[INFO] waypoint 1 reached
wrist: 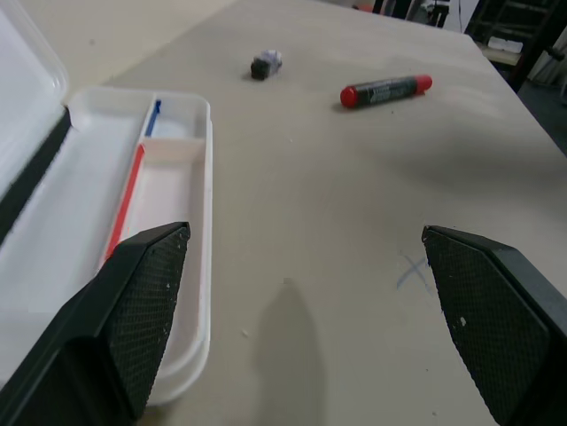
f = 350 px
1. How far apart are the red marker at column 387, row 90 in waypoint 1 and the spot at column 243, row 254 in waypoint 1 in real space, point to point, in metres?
approx 0.237 m
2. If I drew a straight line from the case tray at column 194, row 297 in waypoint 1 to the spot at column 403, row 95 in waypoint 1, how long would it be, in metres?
approx 0.292 m
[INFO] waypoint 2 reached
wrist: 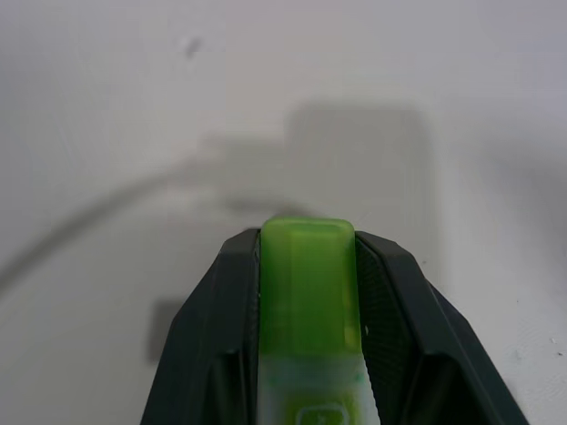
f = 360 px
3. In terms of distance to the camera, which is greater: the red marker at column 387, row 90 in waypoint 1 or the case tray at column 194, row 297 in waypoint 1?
I'd go with the red marker.
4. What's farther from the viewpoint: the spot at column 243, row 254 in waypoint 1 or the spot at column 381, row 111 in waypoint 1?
The spot at column 381, row 111 in waypoint 1 lies farther out.
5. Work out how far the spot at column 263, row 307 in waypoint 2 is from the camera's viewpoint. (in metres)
Approximately 0.090 m.
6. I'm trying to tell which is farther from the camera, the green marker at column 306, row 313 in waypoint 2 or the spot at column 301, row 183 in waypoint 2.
The more distant is the spot at column 301, row 183 in waypoint 2.
